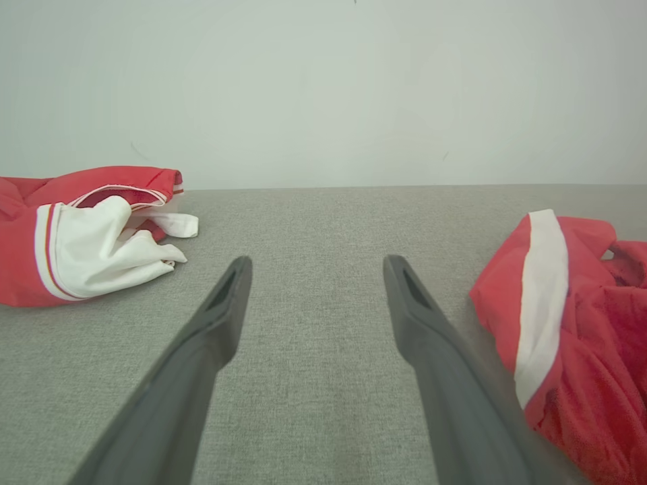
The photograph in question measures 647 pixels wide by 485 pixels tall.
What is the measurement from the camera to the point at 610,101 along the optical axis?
615 millimetres

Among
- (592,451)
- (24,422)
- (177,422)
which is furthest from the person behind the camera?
(24,422)

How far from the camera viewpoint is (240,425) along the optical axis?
0.185 meters

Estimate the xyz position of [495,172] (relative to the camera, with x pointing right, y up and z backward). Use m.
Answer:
(0.345, 0.140, -0.674)

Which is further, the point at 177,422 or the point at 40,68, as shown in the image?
the point at 40,68

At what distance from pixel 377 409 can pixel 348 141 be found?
0.526 m

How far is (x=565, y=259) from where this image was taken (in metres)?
0.232

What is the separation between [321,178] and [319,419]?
0.530 m

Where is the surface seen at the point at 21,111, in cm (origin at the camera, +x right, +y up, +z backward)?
(-56.2, 24.6, -57.8)

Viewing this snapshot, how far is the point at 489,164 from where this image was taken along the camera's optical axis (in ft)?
2.177

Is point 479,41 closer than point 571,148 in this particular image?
Yes

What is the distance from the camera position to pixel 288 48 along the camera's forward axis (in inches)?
21.82

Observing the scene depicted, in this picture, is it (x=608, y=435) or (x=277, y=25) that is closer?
(x=608, y=435)

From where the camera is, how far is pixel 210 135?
615 mm

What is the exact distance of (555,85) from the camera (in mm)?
599

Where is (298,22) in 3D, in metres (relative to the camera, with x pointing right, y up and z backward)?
(-0.040, 0.357, -0.538)

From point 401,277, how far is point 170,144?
25.13 inches

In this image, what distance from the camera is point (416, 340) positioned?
0.282 feet

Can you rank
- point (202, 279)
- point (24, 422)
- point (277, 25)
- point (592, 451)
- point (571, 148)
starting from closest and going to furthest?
point (592, 451)
point (24, 422)
point (202, 279)
point (277, 25)
point (571, 148)

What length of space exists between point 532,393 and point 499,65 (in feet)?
1.967

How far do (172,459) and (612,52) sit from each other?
2.746ft

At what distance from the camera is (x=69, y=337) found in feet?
0.781

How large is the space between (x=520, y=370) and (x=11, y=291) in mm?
372
